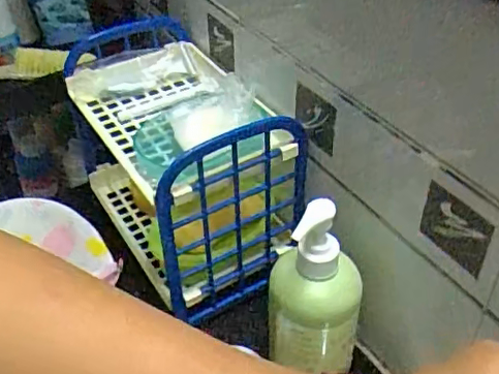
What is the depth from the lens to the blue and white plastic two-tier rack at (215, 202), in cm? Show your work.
Opposite edges: (99, 30), (264, 286)
Actual size across the line of sight: about 29.3 cm
Size in pixels = sqrt((264 - 99)^2 + (286 - 30)^2) = 305 px
Focal length: about 590 px
Depth = focal length * actual size / size in pixels = 590 * 29.3 / 305 = 56.7 cm
